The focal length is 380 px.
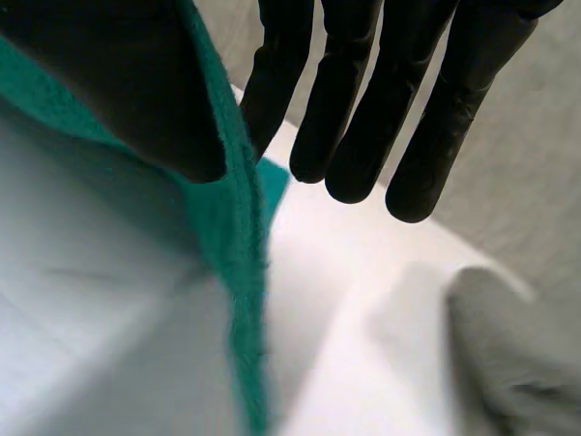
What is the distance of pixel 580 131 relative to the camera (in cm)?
53.2

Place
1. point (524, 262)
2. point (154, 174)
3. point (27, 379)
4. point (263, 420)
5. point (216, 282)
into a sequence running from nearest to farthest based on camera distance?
point (27, 379) → point (263, 420) → point (216, 282) → point (154, 174) → point (524, 262)

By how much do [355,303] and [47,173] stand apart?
0.25 metres

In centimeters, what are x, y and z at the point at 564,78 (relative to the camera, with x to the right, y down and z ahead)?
(38.1, -19.4, 51.8)

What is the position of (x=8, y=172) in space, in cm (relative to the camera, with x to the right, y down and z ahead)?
(-17.7, -2.9, 23.8)

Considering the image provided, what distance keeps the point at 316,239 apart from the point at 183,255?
0.487 feet

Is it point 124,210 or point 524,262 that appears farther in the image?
point 524,262

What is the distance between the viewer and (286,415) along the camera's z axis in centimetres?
20.4

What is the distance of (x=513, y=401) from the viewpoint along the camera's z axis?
22.5 cm

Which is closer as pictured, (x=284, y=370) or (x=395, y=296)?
(x=284, y=370)

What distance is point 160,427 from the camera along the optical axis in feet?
0.55

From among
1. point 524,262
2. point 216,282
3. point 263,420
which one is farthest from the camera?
point 524,262

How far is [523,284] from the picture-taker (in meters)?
0.62

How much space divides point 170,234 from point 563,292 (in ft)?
2.10

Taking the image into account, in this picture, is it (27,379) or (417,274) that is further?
(417,274)

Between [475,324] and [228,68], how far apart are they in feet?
1.89

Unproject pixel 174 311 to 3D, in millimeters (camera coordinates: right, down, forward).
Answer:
(-67, 54, 220)

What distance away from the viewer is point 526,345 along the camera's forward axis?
0.24 meters

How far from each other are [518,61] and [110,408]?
622mm

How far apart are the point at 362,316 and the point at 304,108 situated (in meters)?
0.44

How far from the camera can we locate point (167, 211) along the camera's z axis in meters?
0.29

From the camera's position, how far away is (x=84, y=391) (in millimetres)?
164

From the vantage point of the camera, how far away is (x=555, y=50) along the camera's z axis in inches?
20.12
